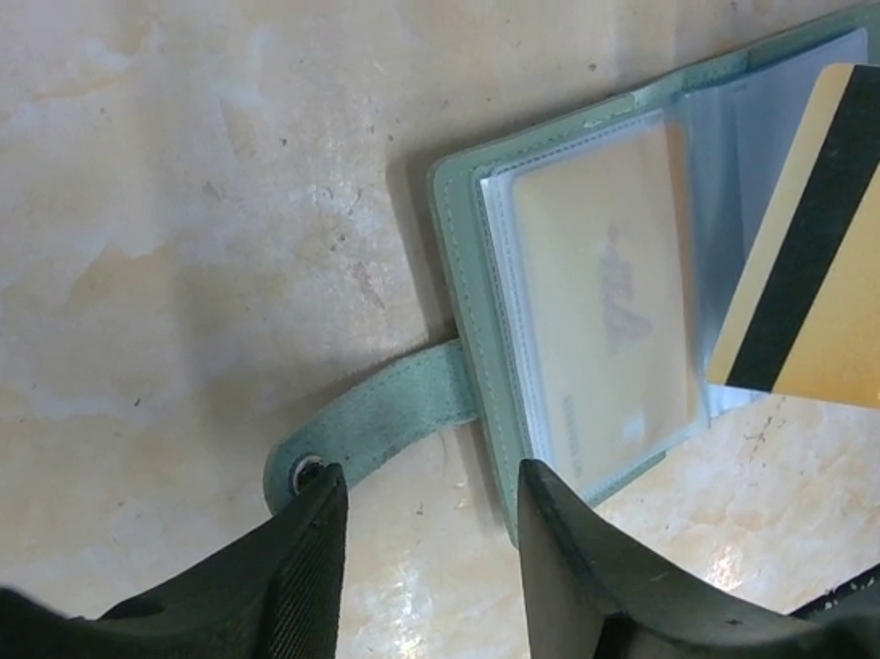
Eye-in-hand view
Quick check: is the gripper on the right side of the pale gold card at (598, 205)?
a. No
b. Yes
a. No
which way from the jaws is the gold credit card at (869, 274) in the image, right or left?
a. left
b. right
b. right
Would a straight-line move of 1cm from the gripper's fingertips be too short to reach the strap at (413, 402)?
a. Yes
b. No
a. Yes
On screen, must the strap at (413, 402) move down or up to reach the pale gold card at (598, 205)?
a. up
b. down
a. up
As seen in the frame, should the strap at (413, 402) be carried up or down to reach the gold credit card at (869, 274)?
a. down
b. up
b. up
